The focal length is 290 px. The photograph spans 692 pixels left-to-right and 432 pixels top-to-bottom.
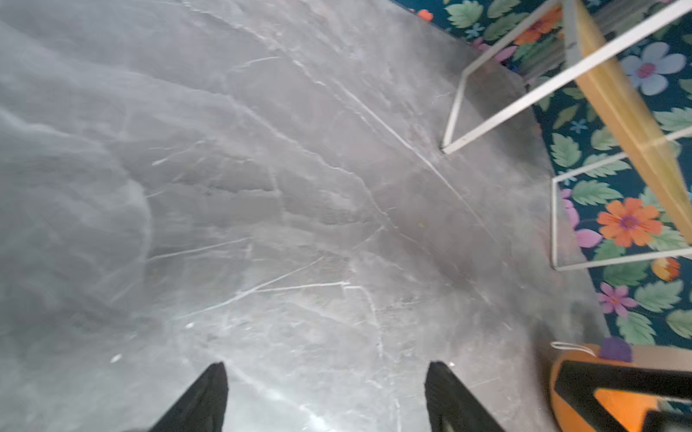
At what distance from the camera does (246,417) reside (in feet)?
0.618

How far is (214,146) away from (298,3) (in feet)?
0.687

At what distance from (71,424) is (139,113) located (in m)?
0.179

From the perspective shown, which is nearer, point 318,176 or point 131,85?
point 131,85

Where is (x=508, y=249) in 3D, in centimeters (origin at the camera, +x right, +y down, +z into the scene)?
(23.7, 4.6, 44.0)

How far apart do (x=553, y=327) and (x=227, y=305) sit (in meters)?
0.475

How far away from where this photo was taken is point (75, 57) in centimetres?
18.5

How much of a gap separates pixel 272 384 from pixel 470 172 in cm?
37.2

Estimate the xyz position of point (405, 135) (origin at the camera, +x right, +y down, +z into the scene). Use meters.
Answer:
(0.073, -0.095, 0.372)

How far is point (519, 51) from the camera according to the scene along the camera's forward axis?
670 millimetres

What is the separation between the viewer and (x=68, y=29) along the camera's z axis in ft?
0.614

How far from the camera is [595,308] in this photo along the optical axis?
0.556m

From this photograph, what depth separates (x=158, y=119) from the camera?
0.675 ft

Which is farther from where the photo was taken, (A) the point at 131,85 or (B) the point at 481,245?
(B) the point at 481,245

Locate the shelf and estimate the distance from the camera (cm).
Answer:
[625,116], 33.5 cm

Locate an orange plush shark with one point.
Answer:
[571,420]

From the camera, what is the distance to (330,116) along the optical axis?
306mm

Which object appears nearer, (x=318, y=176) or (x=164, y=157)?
(x=164, y=157)

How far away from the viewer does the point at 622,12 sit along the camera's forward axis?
23.17 inches
